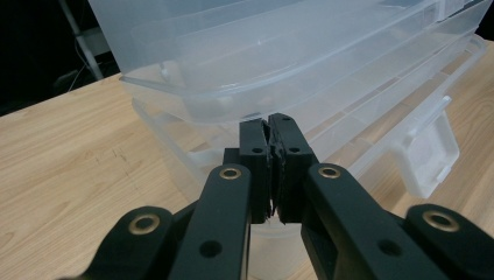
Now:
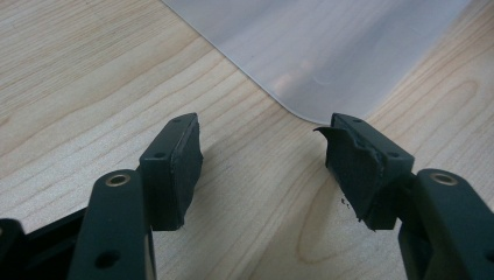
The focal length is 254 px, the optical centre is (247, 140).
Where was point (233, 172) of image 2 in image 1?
out of view
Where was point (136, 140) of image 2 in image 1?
out of view
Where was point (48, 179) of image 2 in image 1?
out of view
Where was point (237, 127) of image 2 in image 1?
out of view
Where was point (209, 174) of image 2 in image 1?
out of view
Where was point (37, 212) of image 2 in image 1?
out of view
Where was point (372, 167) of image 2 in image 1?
on the gripper
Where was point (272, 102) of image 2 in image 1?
hidden
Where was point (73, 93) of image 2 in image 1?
hidden
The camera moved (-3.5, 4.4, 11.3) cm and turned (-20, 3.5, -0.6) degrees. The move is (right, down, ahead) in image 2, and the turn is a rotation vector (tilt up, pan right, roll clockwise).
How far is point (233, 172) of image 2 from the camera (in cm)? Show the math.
In image 1: out of view, so can't triangulate
Estimated depth: about 10.8 cm
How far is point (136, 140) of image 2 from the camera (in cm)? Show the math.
In image 1: out of view, so can't triangulate
Estimated depth: about 11.3 cm
